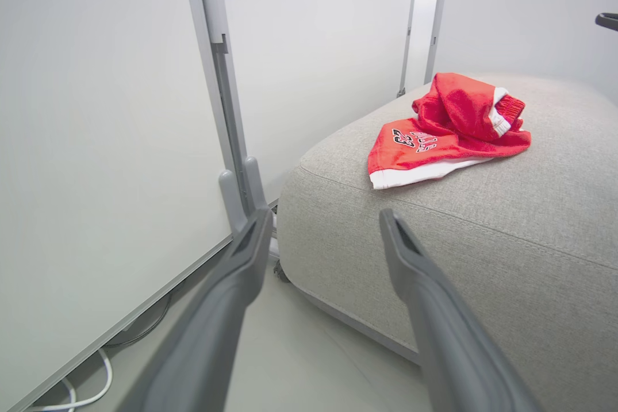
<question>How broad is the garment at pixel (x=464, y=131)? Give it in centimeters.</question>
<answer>Around 20.3 cm, I'd say.</answer>
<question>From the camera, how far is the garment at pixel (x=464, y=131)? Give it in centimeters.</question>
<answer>The camera is 37.2 cm from the garment at pixel (x=464, y=131).</answer>
